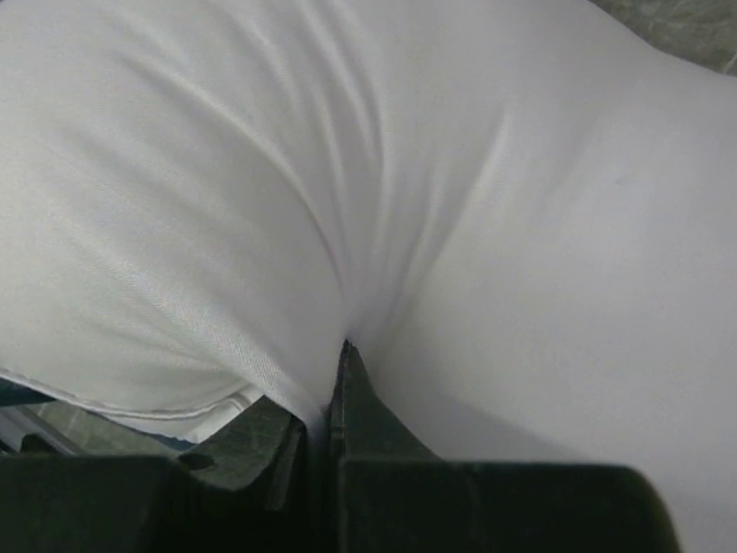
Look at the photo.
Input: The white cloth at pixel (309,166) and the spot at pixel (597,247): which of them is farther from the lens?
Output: The spot at pixel (597,247), I'd say.
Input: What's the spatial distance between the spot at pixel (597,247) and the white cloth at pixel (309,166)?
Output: My estimate is 10.4 centimetres.
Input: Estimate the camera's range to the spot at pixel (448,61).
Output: I'd say 17.4 centimetres.
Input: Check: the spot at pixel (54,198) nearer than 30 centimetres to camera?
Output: yes
